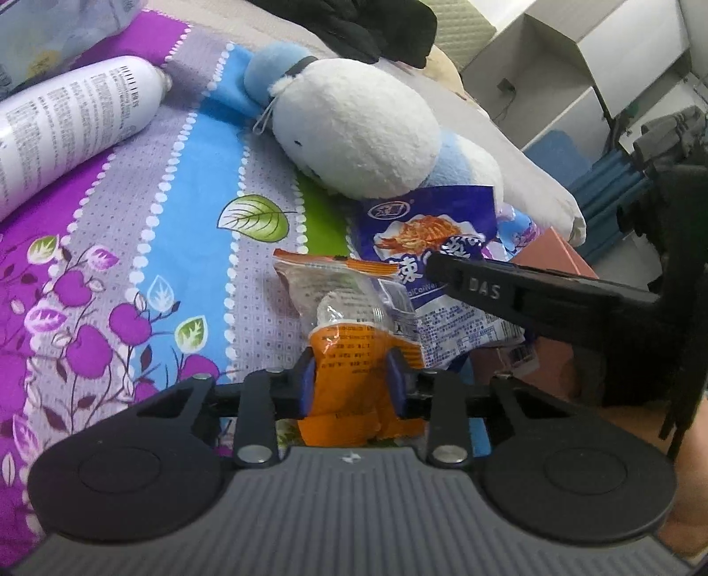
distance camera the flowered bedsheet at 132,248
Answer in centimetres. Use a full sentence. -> Looking through the camera, the flowered bedsheet at 132,248 is about 13.9 cm away.
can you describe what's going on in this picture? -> a black gripper is reaching over a colorful striped sheet with leaves and fruit printed on it, with a packet between its jaws. behind that there's a blue-purple packet and a white and light blue plush toy, and a white cylinder with printed text lies on the left. part of a hand shows at the right edge, and there's white shelving in the background.
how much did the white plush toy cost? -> can't tell from the photo
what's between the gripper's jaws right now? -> an orange and clear packet
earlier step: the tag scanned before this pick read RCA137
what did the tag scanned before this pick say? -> the tag read RCA137.
